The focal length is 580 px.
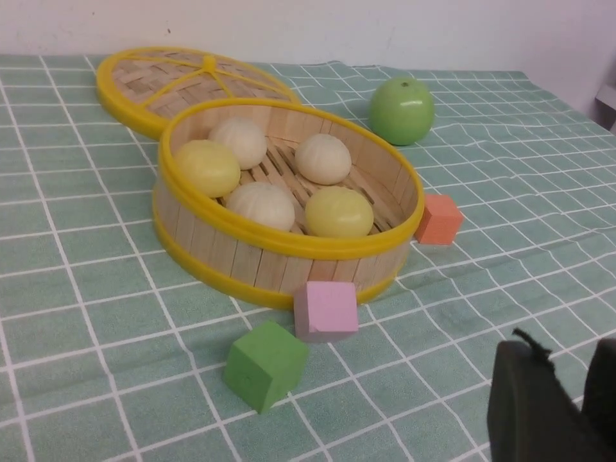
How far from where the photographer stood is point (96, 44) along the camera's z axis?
67.6cm

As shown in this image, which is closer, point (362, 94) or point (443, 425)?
point (443, 425)

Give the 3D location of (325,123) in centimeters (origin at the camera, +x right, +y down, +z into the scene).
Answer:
(1.7, -10.2, 55.1)

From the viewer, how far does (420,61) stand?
3.220 ft

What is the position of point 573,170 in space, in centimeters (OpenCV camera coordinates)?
(37.1, -8.5, 79.7)

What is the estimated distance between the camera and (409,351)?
1.340ft

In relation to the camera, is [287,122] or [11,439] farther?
[287,122]

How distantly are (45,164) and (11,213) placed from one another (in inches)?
2.78

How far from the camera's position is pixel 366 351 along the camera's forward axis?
397mm

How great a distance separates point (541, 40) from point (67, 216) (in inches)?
40.25

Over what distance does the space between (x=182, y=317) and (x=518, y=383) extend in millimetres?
308

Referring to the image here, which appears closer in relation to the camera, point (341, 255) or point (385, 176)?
point (341, 255)

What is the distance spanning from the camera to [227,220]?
37.9 cm

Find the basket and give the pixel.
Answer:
(257, 256)

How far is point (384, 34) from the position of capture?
2.953 feet

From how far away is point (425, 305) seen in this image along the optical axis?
45.3cm

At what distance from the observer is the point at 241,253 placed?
0.386 m

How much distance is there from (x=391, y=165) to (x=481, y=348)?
0.184 m
